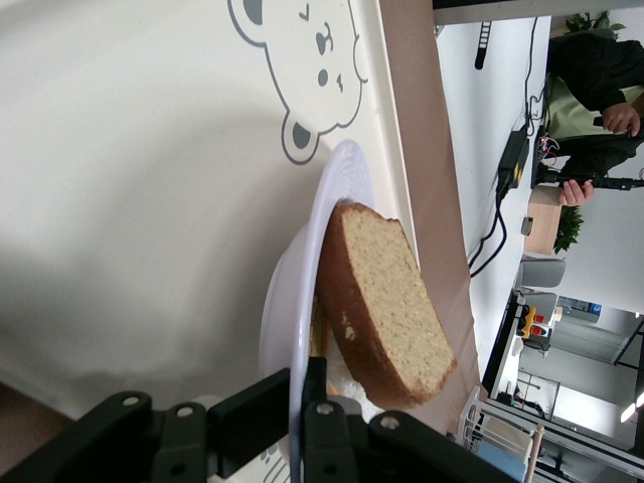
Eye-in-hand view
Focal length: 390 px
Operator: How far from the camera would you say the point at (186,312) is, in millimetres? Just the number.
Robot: 182
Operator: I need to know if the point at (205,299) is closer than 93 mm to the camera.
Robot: No
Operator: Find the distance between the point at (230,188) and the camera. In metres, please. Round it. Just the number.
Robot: 0.19
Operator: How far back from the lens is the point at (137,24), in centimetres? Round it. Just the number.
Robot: 14
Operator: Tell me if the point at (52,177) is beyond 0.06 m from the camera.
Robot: Yes
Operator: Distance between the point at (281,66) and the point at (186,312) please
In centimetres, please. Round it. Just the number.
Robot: 13
